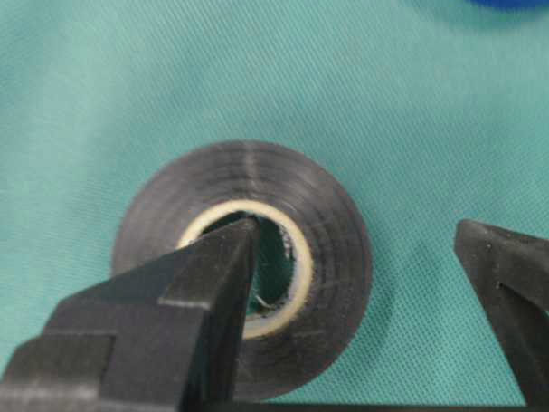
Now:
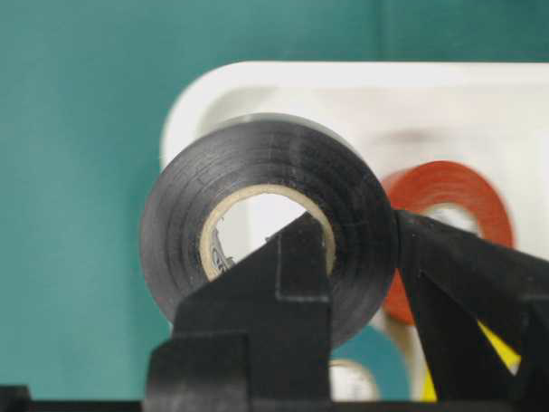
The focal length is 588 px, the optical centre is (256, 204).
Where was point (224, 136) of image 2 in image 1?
moved
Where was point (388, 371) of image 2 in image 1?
out of view
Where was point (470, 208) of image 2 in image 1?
out of view
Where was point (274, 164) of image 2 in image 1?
moved
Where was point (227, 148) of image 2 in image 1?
moved
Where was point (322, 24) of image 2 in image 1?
out of view
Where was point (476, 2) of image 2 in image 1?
out of view
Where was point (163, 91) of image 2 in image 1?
out of view
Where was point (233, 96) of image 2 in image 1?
out of view
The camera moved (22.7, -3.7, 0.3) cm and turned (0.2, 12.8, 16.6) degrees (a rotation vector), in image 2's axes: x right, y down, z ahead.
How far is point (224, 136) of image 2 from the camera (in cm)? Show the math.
In image 1: it moved, so can't triangulate
Depth by eye: about 14.8 cm
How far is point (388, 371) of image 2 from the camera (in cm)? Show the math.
In image 1: out of view, so can't triangulate
Depth by eye: about 24.2 cm
